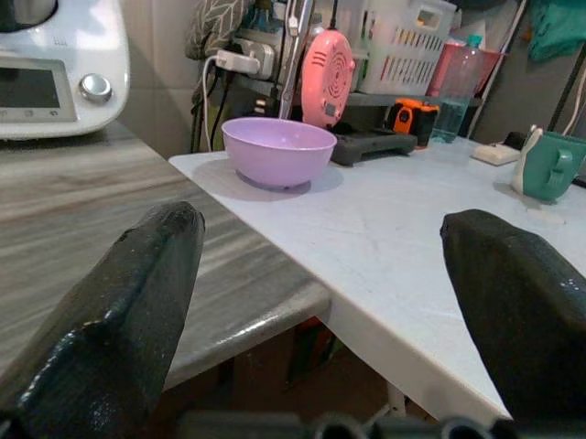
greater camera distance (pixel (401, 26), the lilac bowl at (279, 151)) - Pixel (401, 26).
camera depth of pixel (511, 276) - 7.1 cm.
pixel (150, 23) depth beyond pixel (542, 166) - 25.5 cm.
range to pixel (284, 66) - 61.8 cm.
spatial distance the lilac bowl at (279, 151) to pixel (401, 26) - 47.6 cm.
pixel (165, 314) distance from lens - 7.3 cm.
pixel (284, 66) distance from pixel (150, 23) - 38.9 cm.
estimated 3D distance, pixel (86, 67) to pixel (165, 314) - 54.2 cm.
